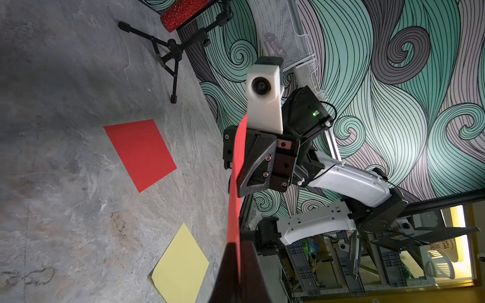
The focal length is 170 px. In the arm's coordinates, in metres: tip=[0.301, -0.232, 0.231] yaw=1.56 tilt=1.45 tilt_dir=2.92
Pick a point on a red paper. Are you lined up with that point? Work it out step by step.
Red paper: pixel (135, 138)
Where the gripper would land if lowered straight down: (40, 300)
Gap right in the picture ≈ -0.020 m, ignoring height (the point only appears right of the landing spot because of the viewpoint)
Gap up in the picture ≈ 0.235 m
Picture right, in the arm's axes = (cos(yaw), sin(yaw)) = (cos(1.56), sin(1.56)) = (0.011, 1.000)
Picture up, in the arm's axes = (-sin(yaw), cos(yaw)) = (-1.000, 0.011)
Move = gap right · picture right + gap up · picture up = -0.020 · (0.011, 1.000) + 0.235 · (-1.000, 0.011) = (-0.235, -0.017) m
Goal = tip + move = (0.301, -0.232) + (-0.235, -0.017) = (0.066, -0.249) m
Distance to move = √((-0.235)² + (-0.017)²) = 0.236 m
Lined up (within 0.02 m)? 0.236 ≥ 0.02, so no
